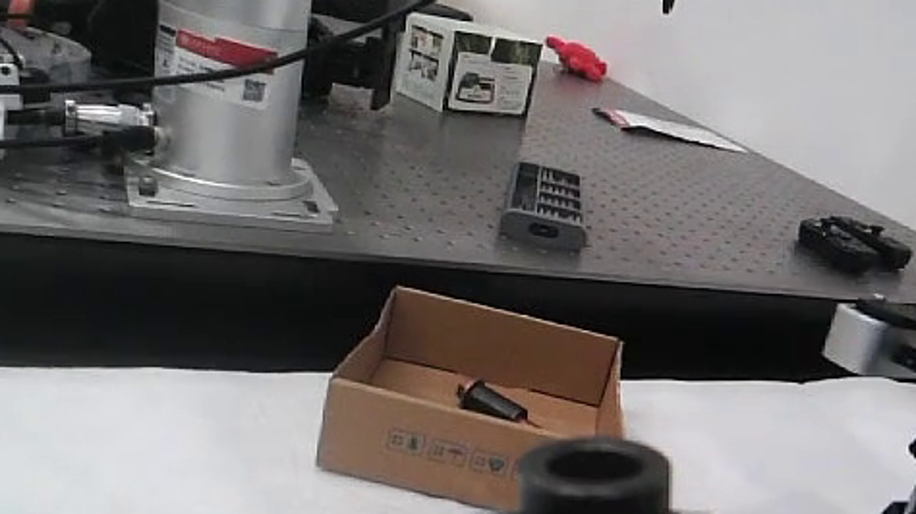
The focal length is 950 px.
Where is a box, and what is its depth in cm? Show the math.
Pixel: (457, 64)
Edge pixels: (458, 110), (475, 25)
Size in pixels = √((475 - 458)² + (110 - 25)²) = 87 px
True size ≈ 9.9 cm
Depth = focal length × true size / size in pixels = 950 × 9.9 / 87 = 108.1 cm
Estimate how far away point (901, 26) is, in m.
1.18
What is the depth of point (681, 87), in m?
1.62
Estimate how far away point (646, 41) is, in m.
1.72
